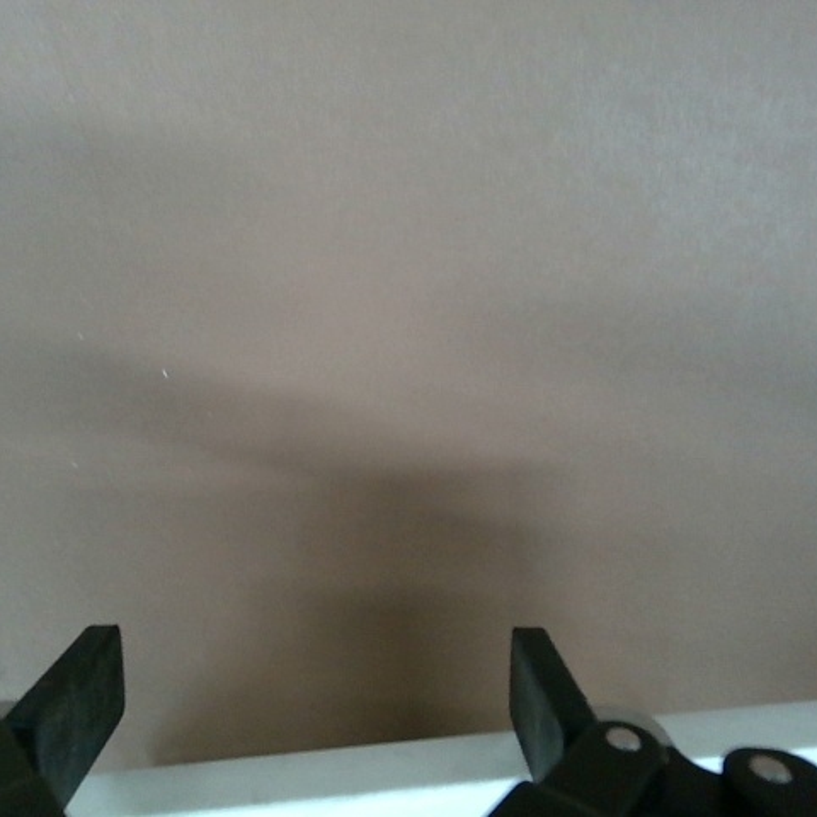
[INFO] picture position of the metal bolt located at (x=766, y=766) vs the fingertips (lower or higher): Lower.
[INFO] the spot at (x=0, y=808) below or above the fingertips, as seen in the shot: Below.
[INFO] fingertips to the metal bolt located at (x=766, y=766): 9.9 centimeters.
